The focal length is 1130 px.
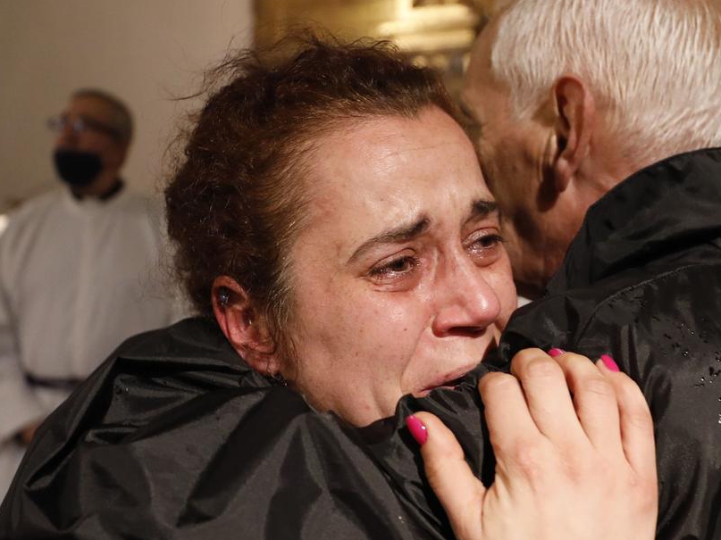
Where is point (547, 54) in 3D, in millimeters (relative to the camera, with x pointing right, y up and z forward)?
(237, 273, 1411)

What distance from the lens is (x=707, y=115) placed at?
53.0 inches

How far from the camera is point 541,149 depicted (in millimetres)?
1444

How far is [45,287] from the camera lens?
13.0 ft

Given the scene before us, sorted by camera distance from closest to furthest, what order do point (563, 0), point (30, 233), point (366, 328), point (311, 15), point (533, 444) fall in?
point (533, 444), point (366, 328), point (563, 0), point (30, 233), point (311, 15)

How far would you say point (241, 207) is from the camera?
48.8 inches

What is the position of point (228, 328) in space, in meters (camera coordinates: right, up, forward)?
(-0.15, -0.07, 1.31)

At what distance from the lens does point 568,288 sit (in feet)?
3.77

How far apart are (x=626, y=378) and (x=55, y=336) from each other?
3.29 metres

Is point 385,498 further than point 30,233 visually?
No

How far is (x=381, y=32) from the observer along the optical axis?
11364mm

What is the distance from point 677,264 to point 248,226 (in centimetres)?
46

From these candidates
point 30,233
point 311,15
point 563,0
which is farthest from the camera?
point 311,15

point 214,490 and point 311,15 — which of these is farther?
point 311,15

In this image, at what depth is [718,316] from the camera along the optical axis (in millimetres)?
986

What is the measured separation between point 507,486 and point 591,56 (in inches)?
27.2

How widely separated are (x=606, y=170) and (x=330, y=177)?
0.40 meters

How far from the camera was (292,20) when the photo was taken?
1.49 meters

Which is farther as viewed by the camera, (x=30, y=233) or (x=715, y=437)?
(x=30, y=233)

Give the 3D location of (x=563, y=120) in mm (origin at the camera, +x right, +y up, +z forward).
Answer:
(256, 189, 1405)

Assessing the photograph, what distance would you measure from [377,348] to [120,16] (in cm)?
824

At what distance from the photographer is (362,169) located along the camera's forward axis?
117 centimetres

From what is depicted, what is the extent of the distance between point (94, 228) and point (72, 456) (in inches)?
126
